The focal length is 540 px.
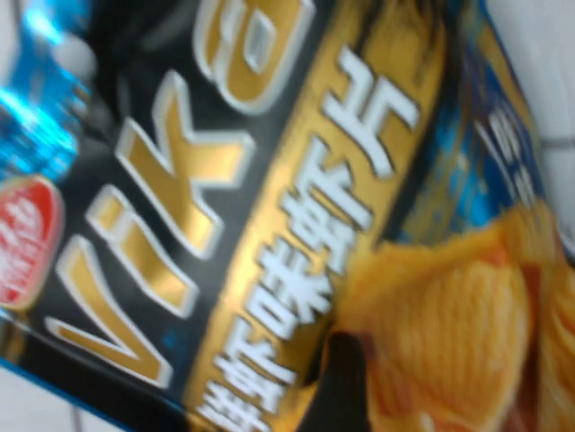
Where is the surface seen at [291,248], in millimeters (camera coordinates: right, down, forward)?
(1, 4, 116)

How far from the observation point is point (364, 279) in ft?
0.388

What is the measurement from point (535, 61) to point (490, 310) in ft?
0.286

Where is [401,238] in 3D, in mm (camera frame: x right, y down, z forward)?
(25, 2, 116)

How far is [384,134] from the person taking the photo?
110 mm

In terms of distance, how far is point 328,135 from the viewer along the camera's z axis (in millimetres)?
108

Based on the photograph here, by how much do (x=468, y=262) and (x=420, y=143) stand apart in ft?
0.093

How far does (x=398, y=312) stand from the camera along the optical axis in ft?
0.390

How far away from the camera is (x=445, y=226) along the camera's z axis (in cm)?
11.8

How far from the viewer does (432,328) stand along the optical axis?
0.119 meters

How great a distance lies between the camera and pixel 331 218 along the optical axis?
11.4 cm

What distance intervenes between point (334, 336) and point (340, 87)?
51 millimetres

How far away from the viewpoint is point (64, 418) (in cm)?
15.6

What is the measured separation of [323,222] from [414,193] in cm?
2.0

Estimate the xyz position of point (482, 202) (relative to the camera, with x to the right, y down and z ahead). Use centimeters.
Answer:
(4.3, -0.6, 12.0)

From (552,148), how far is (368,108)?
0.093m

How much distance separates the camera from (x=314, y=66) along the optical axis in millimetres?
105
